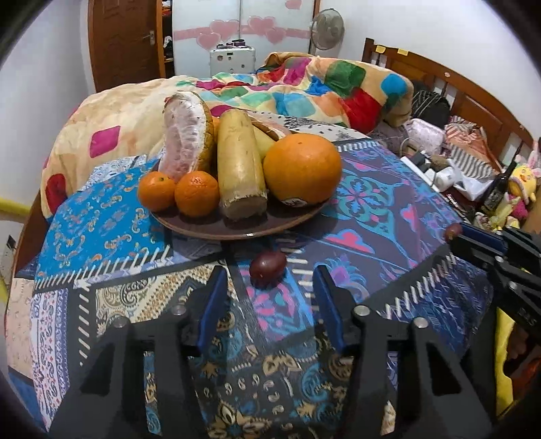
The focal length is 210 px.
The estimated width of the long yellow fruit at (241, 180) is thirty-two millimetres.
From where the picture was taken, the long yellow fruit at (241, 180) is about one hundred thirty-eight millimetres away.
